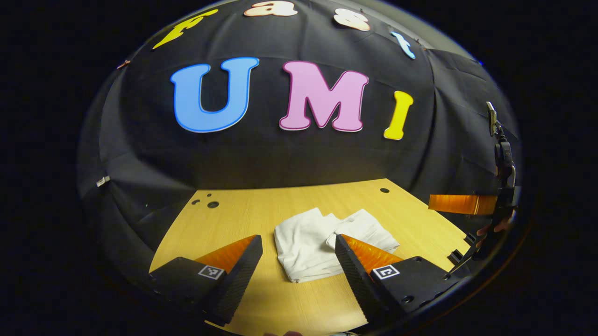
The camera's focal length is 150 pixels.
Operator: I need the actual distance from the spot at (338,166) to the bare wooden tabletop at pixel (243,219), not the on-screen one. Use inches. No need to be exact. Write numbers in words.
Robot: Nineteen inches.
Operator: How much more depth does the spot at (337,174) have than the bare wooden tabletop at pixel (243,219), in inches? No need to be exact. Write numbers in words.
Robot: Ten inches.
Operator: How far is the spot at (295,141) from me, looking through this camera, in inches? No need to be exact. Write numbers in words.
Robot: Twenty-three inches.
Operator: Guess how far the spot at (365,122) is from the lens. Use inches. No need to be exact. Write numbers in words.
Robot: Twenty-three inches.
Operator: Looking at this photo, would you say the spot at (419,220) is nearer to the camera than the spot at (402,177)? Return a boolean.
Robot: True
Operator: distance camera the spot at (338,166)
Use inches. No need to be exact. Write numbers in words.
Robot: Twenty-seven inches.
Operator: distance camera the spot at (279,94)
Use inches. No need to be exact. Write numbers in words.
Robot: Eighteen inches.
